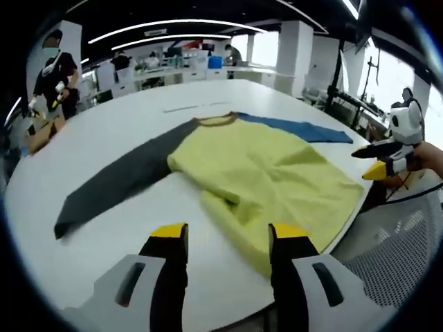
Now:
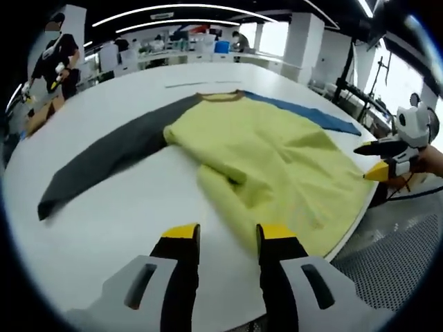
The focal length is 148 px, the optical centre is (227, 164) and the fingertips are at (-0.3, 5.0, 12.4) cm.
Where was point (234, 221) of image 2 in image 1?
[232, 239]
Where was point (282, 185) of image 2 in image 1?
[270, 203]
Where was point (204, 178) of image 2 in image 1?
[206, 202]
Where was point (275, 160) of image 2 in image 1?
[264, 181]
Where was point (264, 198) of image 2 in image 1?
[255, 214]
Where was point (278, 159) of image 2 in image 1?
[267, 179]
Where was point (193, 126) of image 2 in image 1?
[193, 153]
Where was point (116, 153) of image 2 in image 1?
[126, 180]
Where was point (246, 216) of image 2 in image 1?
[241, 232]
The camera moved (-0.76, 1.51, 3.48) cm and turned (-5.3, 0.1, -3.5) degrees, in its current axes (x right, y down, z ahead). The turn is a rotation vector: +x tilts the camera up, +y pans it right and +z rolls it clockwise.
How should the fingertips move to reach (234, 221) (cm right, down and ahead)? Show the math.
Match in image 1: (232, 239)
Lens distortion: small
Corrected for the turn = (232, 239) rotated by (5.3, -0.1, 3.5) degrees = (228, 223)
Shift in x = 228 - 234 = -6 px, too small to triangulate
Depth ≈ 14.2 cm
Right of the camera ≈ 0.7 cm
Down from the camera ≈ 5.9 cm
Offset = (right, down, depth) - fingertips = (0.7, 5.9, 14.2) - (-0.3, 5.0, 12.4) = (1.0, 0.9, 1.8) cm
Would closing now pinch that exact spot? no
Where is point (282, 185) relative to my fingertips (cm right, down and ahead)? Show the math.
Match in image 1: (270, 203)
Lens distortion: small
Corrected for the turn = (270, 203) rotated by (5.3, -0.1, 3.5) degrees = (267, 191)
Shift in x = 267 - 282 = -15 px
Pixels from centre = 267 - 227 = 40 px
Depth = (focal length · move right - pixels from centre · move ahead) / shift = (148 · (-0.76) - 40 · 3.48) / (-15) = (-112.48 - 139.2) / (-15) = -251.68 / (-15) = 16.8 cm
Right of the camera ≈ 6.6 cm
Down from the camera ≈ 2.6 cm
Offset = (right, down, depth) - fingertips = (6.6, 2.6, 16.8) - (-0.3, 5.0, 12.4) = (6.9, -2.4, 4.4) cm
Would closing now pinch that exact spot? no
